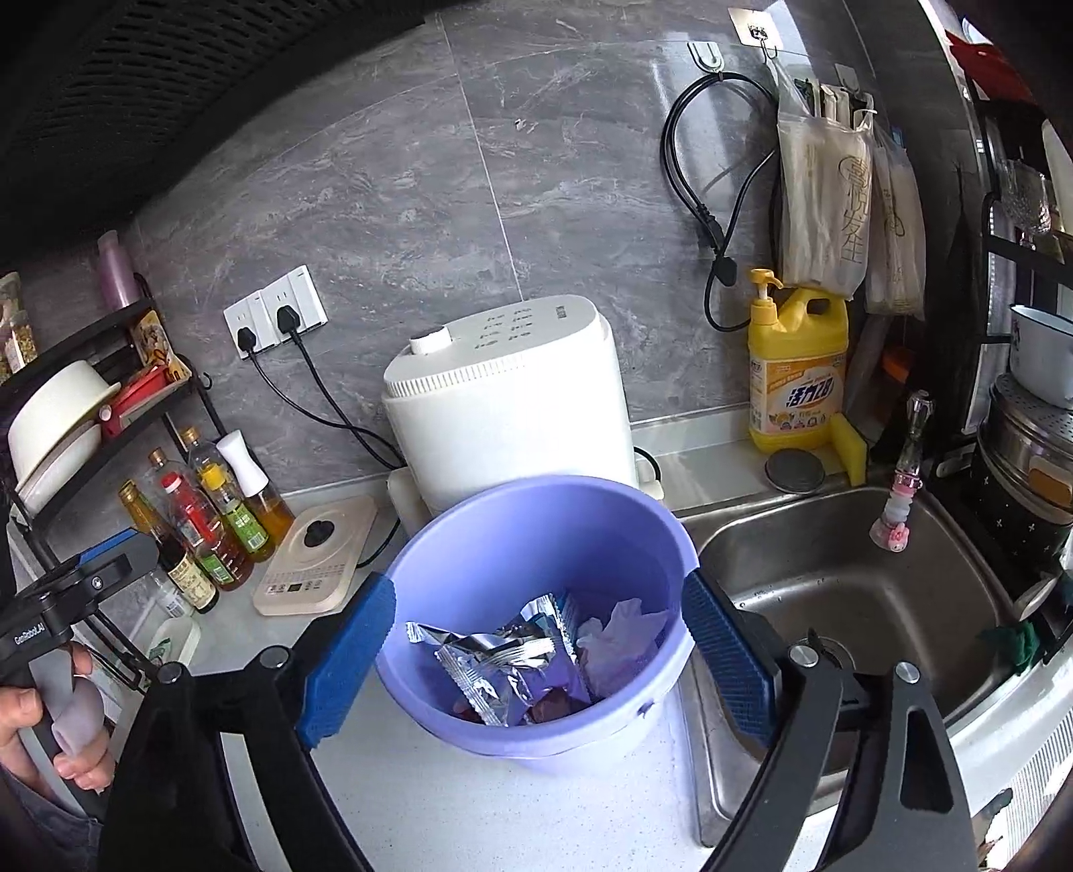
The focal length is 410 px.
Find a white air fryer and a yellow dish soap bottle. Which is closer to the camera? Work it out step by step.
White air fryer: pixel (512, 392), depth ≈ 27.9 cm
Yellow dish soap bottle: pixel (795, 346), depth ≈ 39.3 cm
Comparison: 27.9 < 39.3
Closer to the camera: white air fryer
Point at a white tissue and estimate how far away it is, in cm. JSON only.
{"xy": [620, 649], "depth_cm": 24.7}
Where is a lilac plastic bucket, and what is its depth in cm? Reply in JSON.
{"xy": [601, 540], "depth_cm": 29.4}
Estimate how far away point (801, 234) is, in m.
0.335
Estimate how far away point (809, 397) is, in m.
0.423
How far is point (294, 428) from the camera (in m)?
0.566
